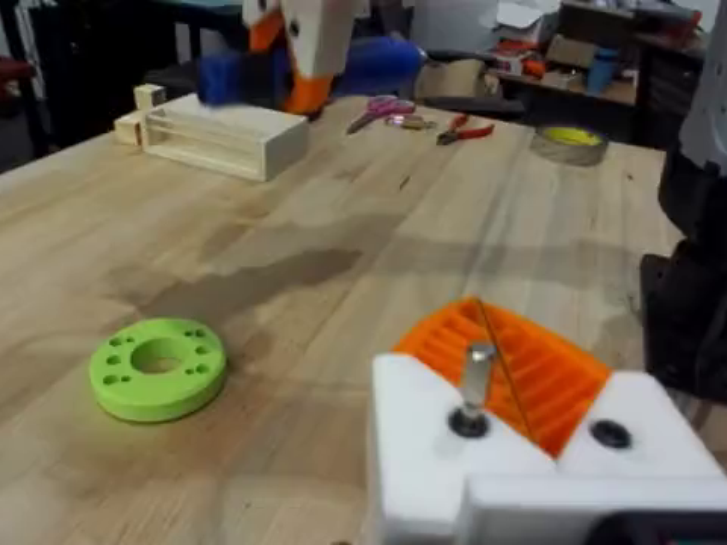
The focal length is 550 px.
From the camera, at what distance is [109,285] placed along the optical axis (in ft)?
1.53

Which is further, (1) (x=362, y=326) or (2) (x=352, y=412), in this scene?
(1) (x=362, y=326)

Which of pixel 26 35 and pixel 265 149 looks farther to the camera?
pixel 26 35

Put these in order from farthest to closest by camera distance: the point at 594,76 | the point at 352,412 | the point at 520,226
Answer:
1. the point at 594,76
2. the point at 520,226
3. the point at 352,412

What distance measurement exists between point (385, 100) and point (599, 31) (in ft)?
5.28

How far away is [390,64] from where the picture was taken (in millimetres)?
391

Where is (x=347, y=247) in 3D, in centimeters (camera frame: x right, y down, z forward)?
(-1.6, -2.5, 55.5)

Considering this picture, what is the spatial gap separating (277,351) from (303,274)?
110 millimetres

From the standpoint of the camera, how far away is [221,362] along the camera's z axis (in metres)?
0.37

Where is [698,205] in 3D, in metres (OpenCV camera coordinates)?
(0.240, -0.048, 0.402)

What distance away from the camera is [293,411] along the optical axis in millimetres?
368

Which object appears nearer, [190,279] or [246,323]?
[246,323]

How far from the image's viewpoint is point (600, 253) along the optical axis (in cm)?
59.0

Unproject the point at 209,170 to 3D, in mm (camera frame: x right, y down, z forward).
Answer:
(-192, -128, 684)

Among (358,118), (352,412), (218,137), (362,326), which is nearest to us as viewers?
(352,412)

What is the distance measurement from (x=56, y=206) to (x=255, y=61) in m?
0.34

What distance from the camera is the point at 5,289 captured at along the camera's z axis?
1.479 ft

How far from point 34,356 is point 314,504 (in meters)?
0.23

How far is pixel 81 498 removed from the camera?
30.0cm

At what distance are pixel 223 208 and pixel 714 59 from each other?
456mm

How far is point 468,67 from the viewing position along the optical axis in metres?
1.62

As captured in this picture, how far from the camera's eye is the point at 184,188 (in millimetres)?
637

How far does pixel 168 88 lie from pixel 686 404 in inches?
28.83
